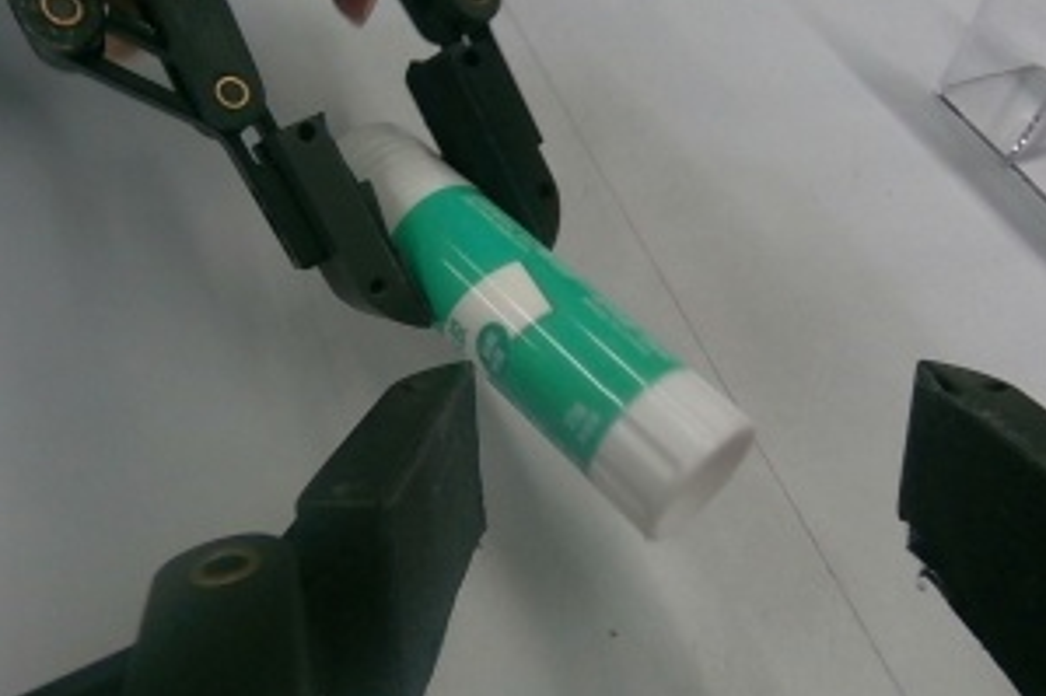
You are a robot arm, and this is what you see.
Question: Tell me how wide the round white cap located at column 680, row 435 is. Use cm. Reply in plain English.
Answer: Side to side, the width of the round white cap located at column 680, row 435 is about 2.4 centimetres.

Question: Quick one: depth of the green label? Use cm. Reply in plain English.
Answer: From the viewpoint of this photo, the green label is 12.0 centimetres away.

